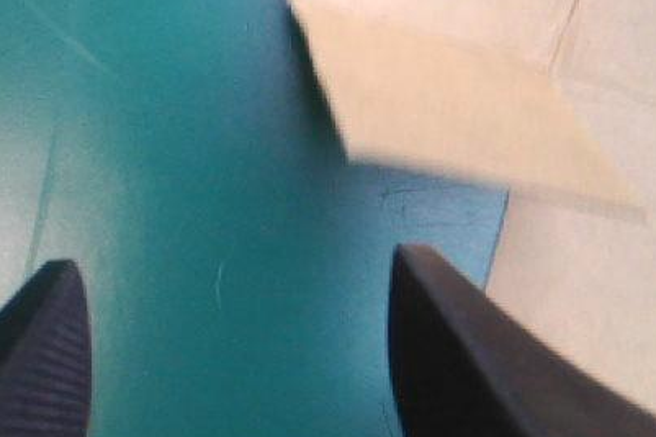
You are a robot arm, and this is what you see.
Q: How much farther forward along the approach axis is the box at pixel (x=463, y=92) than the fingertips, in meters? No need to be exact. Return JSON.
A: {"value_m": 0.17}
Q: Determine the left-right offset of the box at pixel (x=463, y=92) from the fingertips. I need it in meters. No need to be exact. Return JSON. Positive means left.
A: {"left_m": -0.08}
